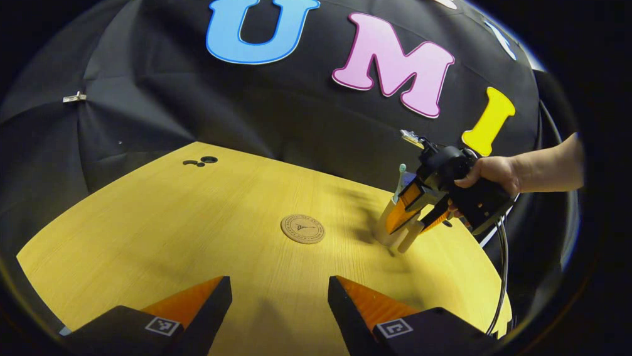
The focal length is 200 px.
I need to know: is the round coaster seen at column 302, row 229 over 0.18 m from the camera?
yes
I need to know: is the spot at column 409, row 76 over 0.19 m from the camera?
yes
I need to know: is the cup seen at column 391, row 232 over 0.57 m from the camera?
no
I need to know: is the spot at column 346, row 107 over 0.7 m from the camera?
no
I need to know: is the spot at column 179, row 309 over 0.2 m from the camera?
no
